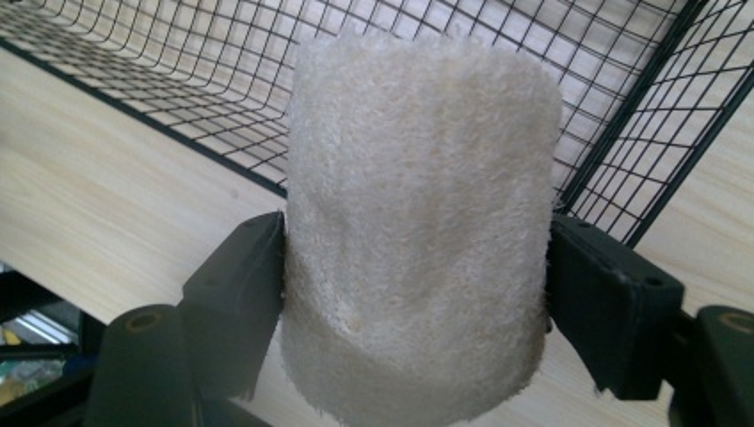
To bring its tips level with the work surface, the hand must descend 109 millimetres.
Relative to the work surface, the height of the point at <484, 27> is 0 millimetres.
